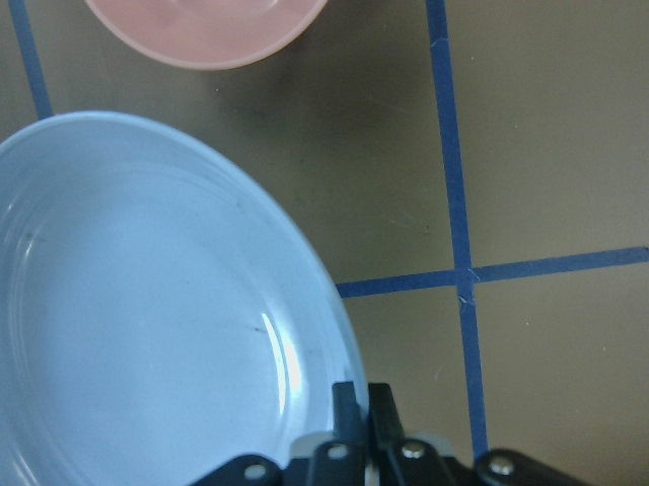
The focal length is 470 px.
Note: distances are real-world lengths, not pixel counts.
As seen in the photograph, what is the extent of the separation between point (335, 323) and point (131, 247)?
0.088m

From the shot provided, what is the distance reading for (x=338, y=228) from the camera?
285 mm

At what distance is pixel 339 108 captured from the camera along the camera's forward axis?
26.9 cm

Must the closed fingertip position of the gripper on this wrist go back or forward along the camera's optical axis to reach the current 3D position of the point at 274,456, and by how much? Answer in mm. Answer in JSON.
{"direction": "forward", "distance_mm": 26}

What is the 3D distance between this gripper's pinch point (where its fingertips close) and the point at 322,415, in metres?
0.020

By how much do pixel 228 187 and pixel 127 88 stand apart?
157 millimetres

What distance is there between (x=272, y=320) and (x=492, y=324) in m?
0.168

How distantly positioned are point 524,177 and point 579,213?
1.51 inches

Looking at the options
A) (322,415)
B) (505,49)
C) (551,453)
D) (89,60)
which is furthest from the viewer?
(551,453)

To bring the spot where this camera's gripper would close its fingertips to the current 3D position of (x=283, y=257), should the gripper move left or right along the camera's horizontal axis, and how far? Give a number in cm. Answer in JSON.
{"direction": "left", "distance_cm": 2.8}

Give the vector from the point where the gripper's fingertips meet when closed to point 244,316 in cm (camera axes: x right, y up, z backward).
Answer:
(-4.4, 3.1, -2.1)

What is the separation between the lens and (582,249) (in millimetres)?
275

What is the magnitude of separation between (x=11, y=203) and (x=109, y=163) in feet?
0.141

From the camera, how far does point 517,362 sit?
0.965 ft

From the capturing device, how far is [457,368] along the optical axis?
0.979 feet

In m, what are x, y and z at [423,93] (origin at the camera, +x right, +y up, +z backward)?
(0.052, 0.082, -0.263)

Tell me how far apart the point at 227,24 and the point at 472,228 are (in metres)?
0.179

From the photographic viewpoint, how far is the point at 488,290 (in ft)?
0.936

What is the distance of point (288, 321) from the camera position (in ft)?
0.566

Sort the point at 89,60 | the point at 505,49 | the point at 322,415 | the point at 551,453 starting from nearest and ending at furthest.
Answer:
1. the point at 322,415
2. the point at 505,49
3. the point at 89,60
4. the point at 551,453

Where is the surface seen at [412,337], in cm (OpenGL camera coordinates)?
(5.2, -6.2, -29.6)

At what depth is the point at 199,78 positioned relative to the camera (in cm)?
27.2

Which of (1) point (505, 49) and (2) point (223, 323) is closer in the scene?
(2) point (223, 323)

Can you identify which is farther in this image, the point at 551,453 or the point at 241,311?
the point at 551,453

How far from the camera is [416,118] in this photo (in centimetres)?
26.7

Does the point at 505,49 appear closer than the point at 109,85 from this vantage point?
Yes

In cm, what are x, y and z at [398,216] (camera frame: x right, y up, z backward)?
(4.0, 1.4, -28.0)
